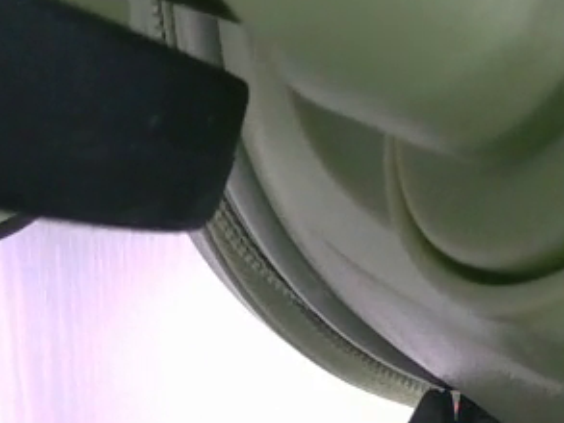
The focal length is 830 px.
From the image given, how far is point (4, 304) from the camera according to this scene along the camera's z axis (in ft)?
0.791

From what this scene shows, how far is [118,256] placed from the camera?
248mm

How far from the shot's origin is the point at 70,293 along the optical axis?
0.808ft

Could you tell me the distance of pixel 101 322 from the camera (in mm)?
251

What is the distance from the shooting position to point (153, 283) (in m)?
0.253
